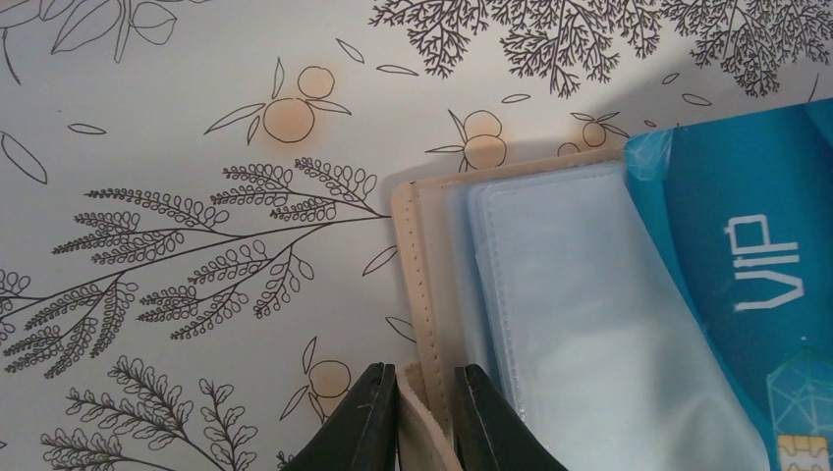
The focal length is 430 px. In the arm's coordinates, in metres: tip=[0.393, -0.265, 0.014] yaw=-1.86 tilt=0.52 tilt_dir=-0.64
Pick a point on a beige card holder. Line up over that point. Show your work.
Beige card holder: pixel (420, 213)
Where the gripper would land: (426, 387)
Gap right in the image ≈ 0.000 m
Gap up in the image ≈ 0.040 m
Image right, in the arm's axes = (cos(yaw), sin(yaw)) = (cos(-1.86), sin(-1.86)) = (-0.285, -0.958)
Image up, in the arm's axes = (-sin(yaw), cos(yaw)) = (0.958, -0.285)
Move = gap right × image right + gap up × image up = 0.000 × (-0.285, -0.958) + 0.040 × (0.958, -0.285) = (0.038, -0.011) m
Target = tip + move = (0.393, -0.265) + (0.038, -0.011) = (0.431, -0.276) m
Length of the move = √(0.038² + (-0.011)²) = 0.040 m
Lined up already (within 0.02 m)? 0.040 ≥ 0.02, so no
